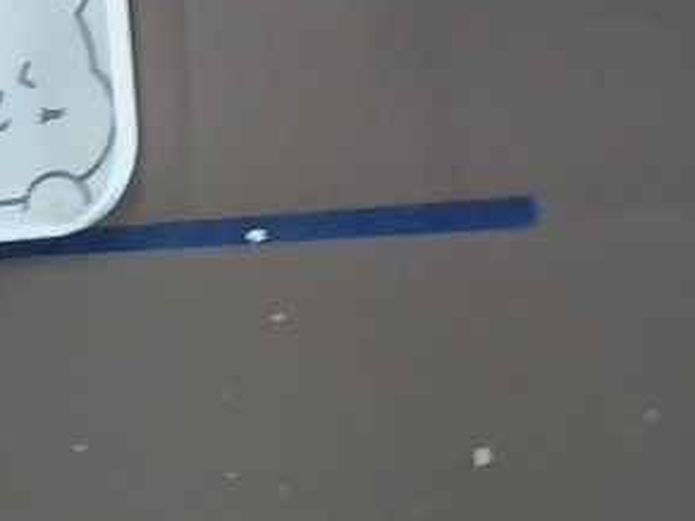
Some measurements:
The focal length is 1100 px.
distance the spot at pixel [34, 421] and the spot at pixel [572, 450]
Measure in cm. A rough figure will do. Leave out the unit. 21
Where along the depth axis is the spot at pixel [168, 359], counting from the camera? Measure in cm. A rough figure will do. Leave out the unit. 40
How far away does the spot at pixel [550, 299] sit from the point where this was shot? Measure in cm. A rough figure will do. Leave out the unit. 33
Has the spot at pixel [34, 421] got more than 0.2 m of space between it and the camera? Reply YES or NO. YES
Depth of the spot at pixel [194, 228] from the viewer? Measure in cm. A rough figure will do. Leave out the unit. 39
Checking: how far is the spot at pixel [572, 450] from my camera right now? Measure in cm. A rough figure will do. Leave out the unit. 33
